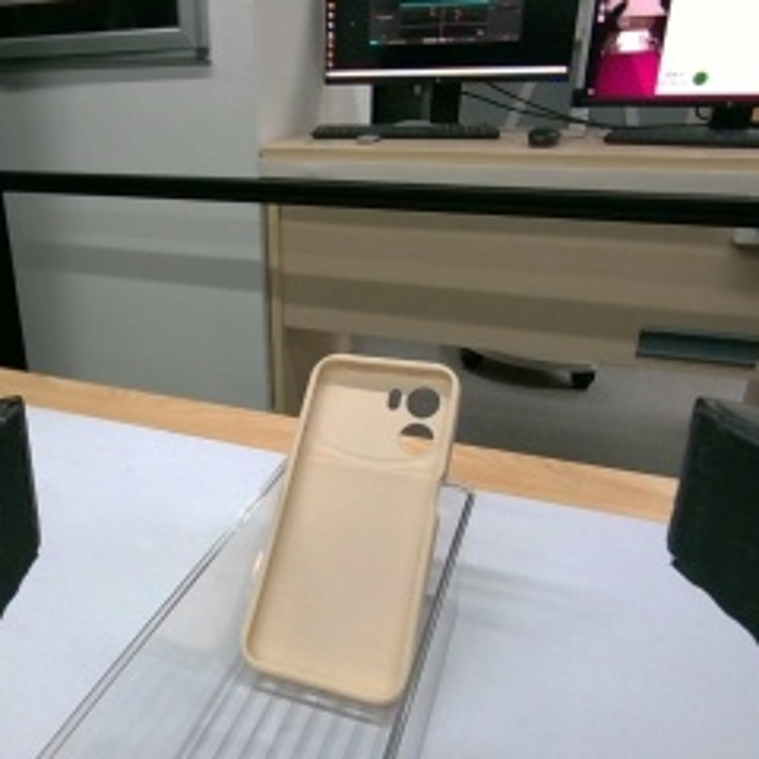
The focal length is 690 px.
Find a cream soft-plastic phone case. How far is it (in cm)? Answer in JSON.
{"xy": [333, 608], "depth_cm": 32.5}
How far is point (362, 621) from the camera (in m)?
0.319
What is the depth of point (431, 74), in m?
1.694
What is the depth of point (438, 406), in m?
0.360
